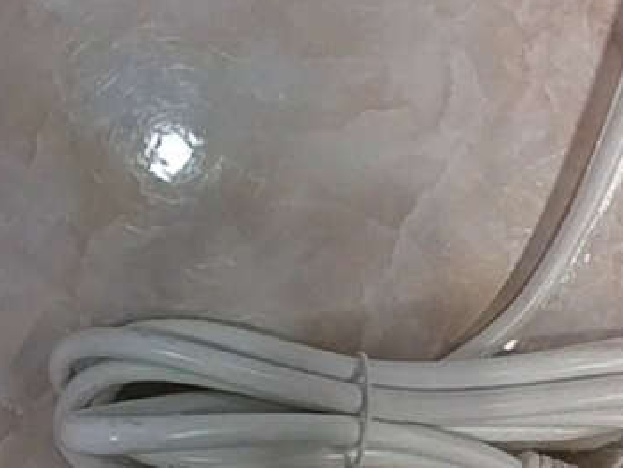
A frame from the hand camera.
Is pixel (93,226) less than 10 centimetres away from where the picture was taken?
Answer:
no
Say whether pixel (157,242) is located less than 37 centimetres from the camera that shot this.
Answer:
yes
Give me the depth of pixel (620,385). (in centimeters) Leave out the unit.
Answer:
14.6
